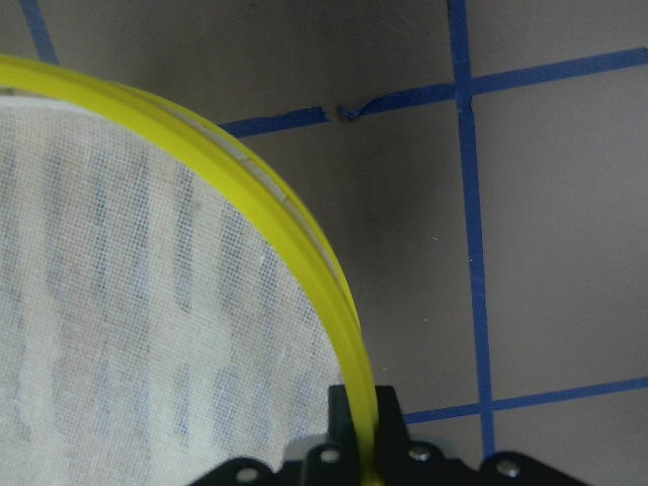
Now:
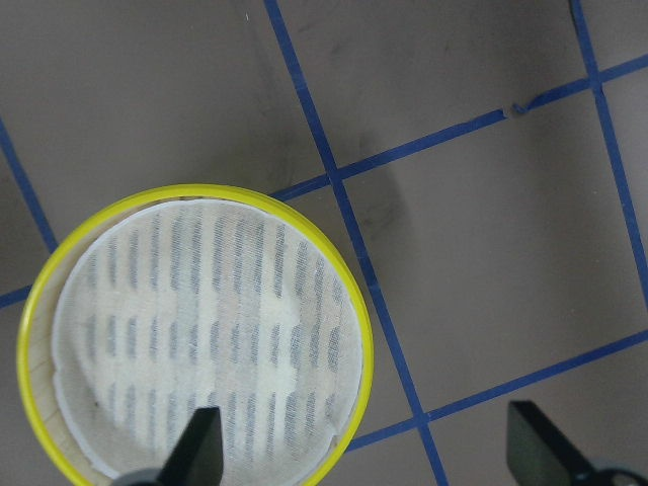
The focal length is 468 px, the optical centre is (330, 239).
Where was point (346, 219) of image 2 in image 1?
hidden
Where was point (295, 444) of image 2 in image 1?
out of view
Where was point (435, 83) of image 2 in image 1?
[231, 54]
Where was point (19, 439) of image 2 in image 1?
out of view
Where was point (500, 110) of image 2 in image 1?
[321, 109]
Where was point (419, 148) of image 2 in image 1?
hidden
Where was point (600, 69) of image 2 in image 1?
[475, 74]
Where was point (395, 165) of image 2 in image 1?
hidden
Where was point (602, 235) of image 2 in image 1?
[437, 292]
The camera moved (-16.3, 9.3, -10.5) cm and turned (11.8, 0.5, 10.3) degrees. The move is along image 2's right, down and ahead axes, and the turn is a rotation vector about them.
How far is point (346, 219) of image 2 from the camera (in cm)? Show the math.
Same point in image 1: hidden, so can't triangulate
Estimated depth: about 40.8 cm
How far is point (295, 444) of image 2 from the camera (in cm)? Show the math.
Same point in image 1: out of view, so can't triangulate
Estimated depth: about 33.1 cm
